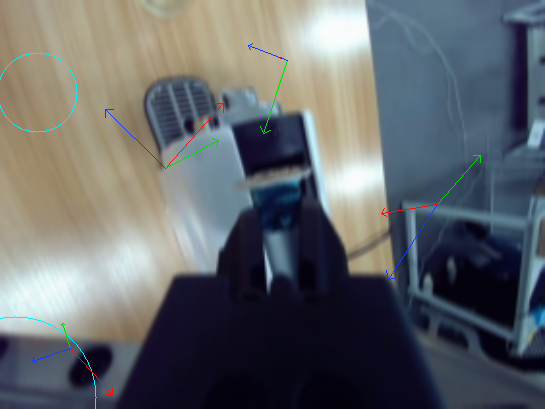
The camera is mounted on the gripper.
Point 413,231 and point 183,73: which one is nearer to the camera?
Point 183,73
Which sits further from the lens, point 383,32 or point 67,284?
Point 383,32
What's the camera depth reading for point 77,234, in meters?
Approx. 0.283 m
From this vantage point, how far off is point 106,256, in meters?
Approx. 0.301 m
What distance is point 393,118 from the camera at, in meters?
Approx. 1.635 m
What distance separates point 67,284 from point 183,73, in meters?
Approx. 0.284 m
